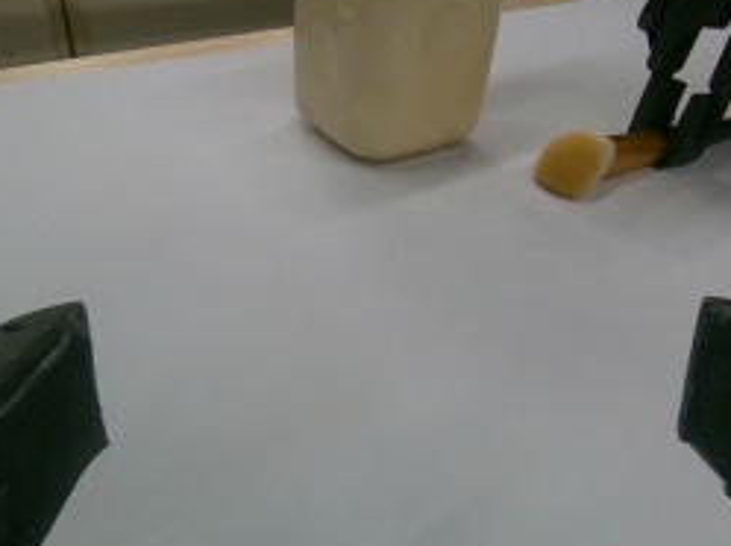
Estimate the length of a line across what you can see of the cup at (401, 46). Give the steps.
Actual size ≈ 9.8 cm
Endpoints: (295, 46), (494, 46)
Apparent size = 494 − 295 = 199 px
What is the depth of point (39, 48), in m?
1.36
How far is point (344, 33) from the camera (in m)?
0.28
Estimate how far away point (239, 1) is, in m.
1.59
